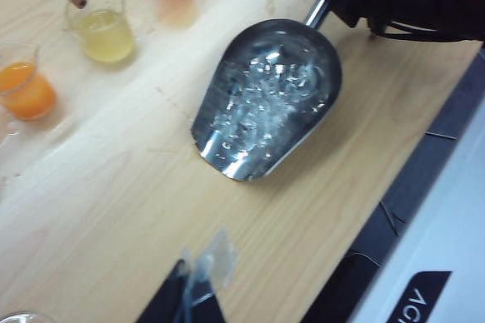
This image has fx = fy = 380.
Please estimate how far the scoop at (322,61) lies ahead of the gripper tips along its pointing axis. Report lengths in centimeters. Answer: Estimated 28.9cm.
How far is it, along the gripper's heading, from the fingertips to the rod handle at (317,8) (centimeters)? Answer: Estimated 33.7cm.
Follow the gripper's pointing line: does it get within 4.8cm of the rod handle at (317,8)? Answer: no
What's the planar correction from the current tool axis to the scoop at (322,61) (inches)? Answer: Move the gripper 4.0in to the right and 1.8in down.
